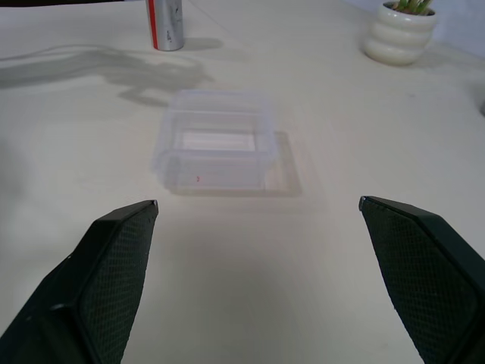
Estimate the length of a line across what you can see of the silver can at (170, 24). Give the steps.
Physical size ≈ 5.0 cm
Opposite edges: (149, 26), (182, 24)
Size in the image = √((182 − 149)² + (26 − 24)²) = 33 px
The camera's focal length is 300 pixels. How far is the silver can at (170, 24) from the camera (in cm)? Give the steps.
Depth = focal length × physical size ÷ size in the image = 300 × 5.0 ÷ 33 = 45.5 cm
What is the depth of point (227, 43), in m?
0.516
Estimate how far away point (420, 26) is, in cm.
45.7
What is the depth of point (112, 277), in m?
0.067
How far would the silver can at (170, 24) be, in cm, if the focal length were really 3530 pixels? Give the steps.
Depth = focal length × physical size ÷ size in the image = 3530 × 5.0 ÷ 33 = 534.8 cm
